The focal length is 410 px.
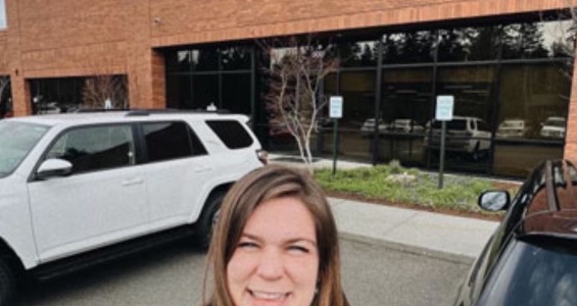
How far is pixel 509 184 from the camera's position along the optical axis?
776cm

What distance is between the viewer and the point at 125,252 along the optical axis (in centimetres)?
384

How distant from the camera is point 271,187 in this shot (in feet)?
3.21

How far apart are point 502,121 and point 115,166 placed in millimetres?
7533

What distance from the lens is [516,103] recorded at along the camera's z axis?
26.6 feet

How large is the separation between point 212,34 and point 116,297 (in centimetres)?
934

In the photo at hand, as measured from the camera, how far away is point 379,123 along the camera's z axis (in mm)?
10065

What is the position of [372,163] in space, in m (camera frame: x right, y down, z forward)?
(2.11, 0.27, 10.19)

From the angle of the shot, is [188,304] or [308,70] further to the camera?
[308,70]

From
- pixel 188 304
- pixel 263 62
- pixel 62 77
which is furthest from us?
pixel 62 77

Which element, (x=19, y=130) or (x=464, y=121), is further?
(x=464, y=121)

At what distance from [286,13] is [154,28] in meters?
4.95

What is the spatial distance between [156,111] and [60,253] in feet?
5.67

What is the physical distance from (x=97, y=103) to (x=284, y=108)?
7.24m

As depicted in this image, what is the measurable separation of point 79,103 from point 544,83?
15.7m

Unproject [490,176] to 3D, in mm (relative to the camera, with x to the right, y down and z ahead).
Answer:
(4287, 508, 8432)

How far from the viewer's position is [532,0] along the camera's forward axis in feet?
23.1

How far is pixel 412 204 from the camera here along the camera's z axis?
21.2 ft

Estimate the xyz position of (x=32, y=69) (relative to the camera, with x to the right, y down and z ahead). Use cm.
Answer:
(-1017, -333, 1725)

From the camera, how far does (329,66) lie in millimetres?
9906

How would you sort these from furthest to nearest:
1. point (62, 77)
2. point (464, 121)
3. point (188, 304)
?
1. point (62, 77)
2. point (464, 121)
3. point (188, 304)

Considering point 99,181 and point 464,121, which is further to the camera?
point 464,121

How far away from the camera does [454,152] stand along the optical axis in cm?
896
